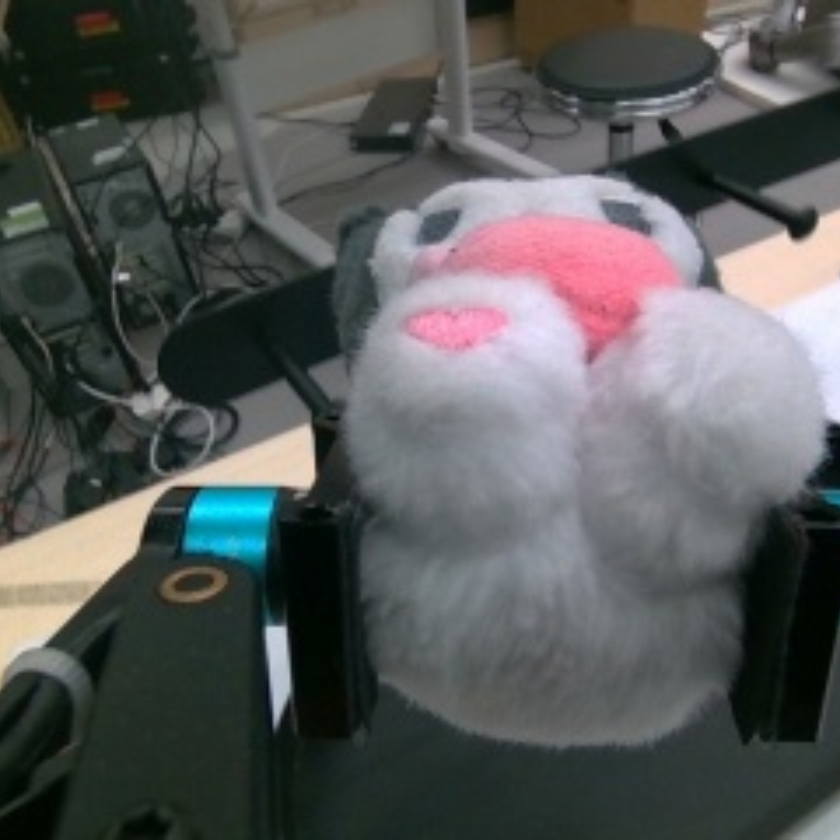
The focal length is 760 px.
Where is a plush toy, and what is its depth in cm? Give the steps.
Location: (586, 421)
Opposite edges: (357, 474), (822, 446)
Size in pixels = sqrt((822 - 357)^2 + (474 - 446)^2) = 466 px
True size ≈ 4.3 cm
Depth = focal length * true size / size in pixels = 760 * 4.3 / 466 = 7.0 cm
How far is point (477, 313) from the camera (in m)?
0.072
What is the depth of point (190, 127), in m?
2.404
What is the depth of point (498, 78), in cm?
251.9
